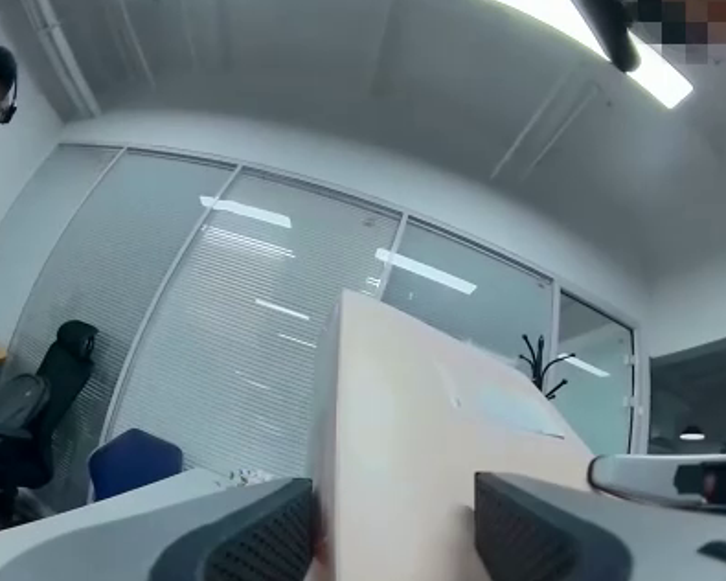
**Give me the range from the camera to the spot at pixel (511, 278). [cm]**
153 cm

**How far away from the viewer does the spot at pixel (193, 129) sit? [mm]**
1752 mm

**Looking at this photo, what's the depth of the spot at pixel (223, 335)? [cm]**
122 cm

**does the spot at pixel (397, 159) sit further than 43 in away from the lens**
yes

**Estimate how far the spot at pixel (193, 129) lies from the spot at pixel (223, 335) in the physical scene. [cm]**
158 cm

